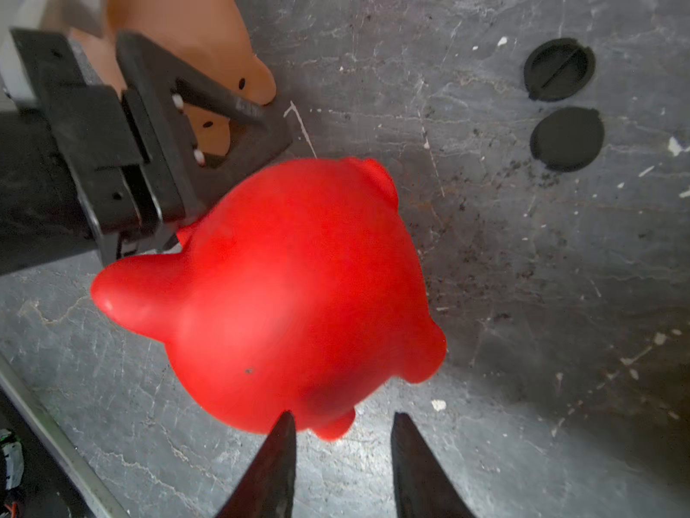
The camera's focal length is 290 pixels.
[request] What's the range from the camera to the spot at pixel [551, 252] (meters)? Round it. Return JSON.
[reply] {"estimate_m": 0.16}
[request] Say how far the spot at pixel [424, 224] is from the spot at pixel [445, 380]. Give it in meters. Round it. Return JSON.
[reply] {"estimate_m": 0.09}
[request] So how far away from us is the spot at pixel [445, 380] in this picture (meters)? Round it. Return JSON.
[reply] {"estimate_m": 0.17}
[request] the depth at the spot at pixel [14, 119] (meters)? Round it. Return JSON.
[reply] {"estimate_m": 0.10}
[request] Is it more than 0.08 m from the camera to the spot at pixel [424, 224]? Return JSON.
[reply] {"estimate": true}
